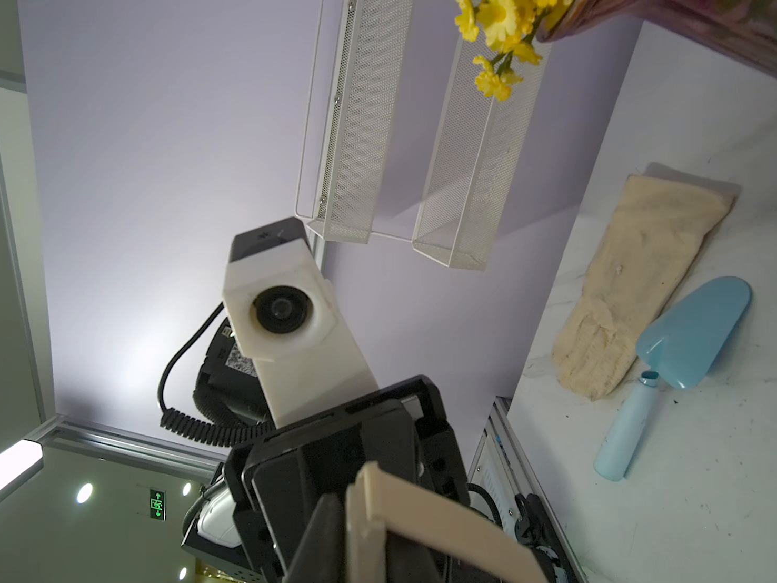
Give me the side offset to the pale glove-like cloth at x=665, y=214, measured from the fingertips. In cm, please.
right: 30.2 cm
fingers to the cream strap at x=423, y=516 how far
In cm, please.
2.4 cm
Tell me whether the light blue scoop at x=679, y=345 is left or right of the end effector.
right
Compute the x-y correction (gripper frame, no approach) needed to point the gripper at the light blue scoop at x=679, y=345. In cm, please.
right: 26.1 cm, then down: 6.8 cm
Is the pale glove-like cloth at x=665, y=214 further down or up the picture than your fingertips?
up
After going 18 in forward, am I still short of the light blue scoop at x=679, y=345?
no
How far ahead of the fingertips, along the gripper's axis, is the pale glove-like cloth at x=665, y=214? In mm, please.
294 mm
